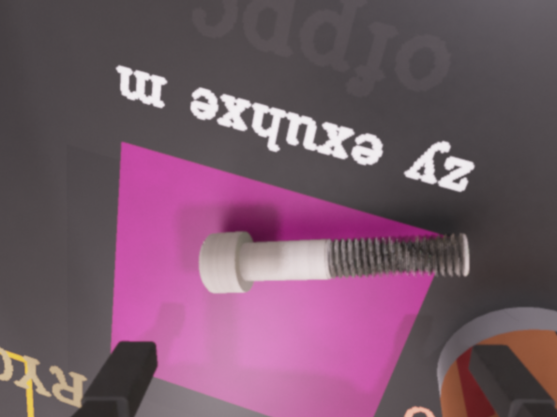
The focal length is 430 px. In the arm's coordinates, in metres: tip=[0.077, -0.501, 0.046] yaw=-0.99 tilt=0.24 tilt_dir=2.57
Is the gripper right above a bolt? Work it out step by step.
Bolt: at (323, 259)
Going straight down, the gripper lands at: (338, 264)
Gap right in the picture ~ -0.004 m
Gap up in the picture ~ 0.012 m
Picture right, in the arm's axes = (cos(yaw), sin(yaw)) = (cos(-0.99), sin(-0.99)) = (0.549, -0.836)
Picture up, in the arm's axes = (-sin(yaw), cos(yaw)) = (0.836, 0.549)
Move = gap right * picture right + gap up * picture up = -0.004 * (0.549, -0.836) + 0.012 * (0.836, 0.549) = (0.008, 0.010) m
Goal = tip + move = (0.077, -0.501) + (0.008, 0.010) = (0.085, -0.491) m
Length of the move = sqrt(0.008**2 + 0.010**2) = 0.013 m
Lined up (within 0.02 m)? 0.013 < 0.02, so yes
